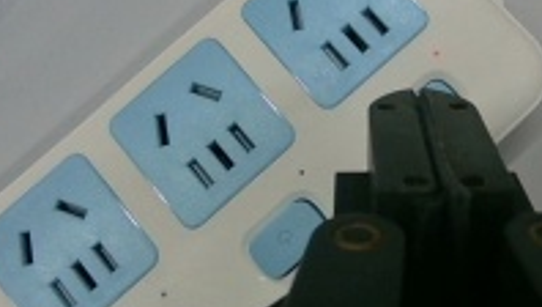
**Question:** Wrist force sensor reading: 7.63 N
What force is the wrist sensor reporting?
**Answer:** 7.63 N

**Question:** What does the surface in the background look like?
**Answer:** It is a plain, pale grey surface.

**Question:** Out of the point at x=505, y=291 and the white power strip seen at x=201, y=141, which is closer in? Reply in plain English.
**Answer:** The point at x=505, y=291 is closest.

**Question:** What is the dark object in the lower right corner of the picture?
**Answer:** It looks like the robot's own black gripper.

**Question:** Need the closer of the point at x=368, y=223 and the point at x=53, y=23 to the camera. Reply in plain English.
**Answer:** I'd say the point at x=368, y=223.

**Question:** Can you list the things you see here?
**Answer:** A white power strip with blue sockets and buttons, and a black gripper.

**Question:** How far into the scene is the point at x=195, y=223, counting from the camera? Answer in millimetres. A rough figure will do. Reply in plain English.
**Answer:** Somewhere near 145 mm.

